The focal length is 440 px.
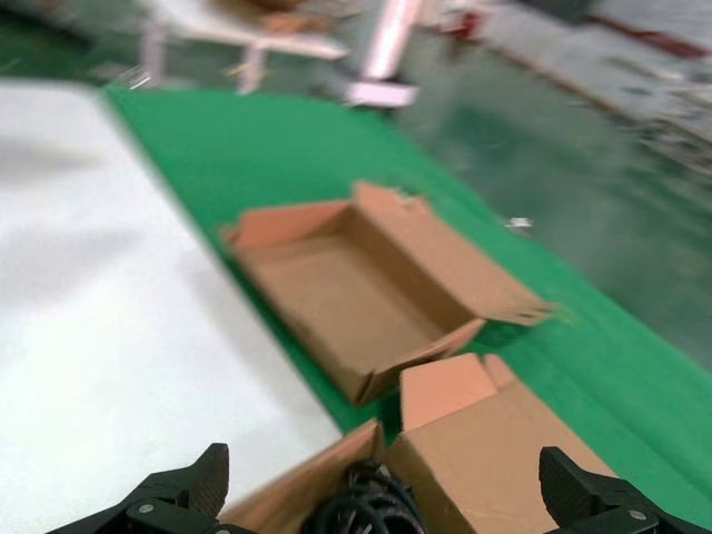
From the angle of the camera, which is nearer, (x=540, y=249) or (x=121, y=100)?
(x=121, y=100)

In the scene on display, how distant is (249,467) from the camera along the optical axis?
32.9cm

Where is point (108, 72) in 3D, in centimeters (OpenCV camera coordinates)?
(-145.3, -114.7, 250.7)

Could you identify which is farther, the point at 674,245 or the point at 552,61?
the point at 552,61

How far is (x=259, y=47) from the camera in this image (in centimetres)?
132.5

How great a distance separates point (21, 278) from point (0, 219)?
0.096 metres

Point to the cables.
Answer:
[362,506]

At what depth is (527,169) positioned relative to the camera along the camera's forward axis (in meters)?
3.833

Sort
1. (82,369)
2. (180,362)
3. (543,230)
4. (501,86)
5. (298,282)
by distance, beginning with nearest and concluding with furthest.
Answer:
(82,369), (180,362), (298,282), (543,230), (501,86)

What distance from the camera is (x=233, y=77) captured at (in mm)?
3034

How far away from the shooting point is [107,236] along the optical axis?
0.473 metres

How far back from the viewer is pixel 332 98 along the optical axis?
10.311 feet

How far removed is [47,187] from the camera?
502 mm

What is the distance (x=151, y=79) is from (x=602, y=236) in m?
3.140

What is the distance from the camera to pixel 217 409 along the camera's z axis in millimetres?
357

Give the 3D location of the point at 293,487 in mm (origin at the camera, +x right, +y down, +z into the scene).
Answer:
(-43, 143, 284)

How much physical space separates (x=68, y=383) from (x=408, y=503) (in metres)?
0.269

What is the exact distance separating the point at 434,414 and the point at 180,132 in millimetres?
593
